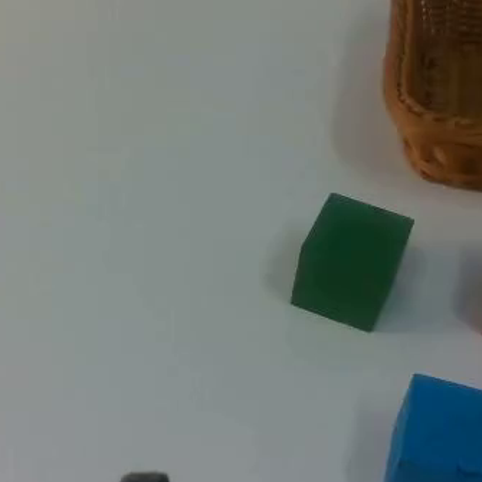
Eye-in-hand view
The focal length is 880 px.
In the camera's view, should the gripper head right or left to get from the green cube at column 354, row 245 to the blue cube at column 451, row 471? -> right
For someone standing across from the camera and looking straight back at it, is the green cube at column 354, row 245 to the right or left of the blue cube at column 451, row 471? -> right
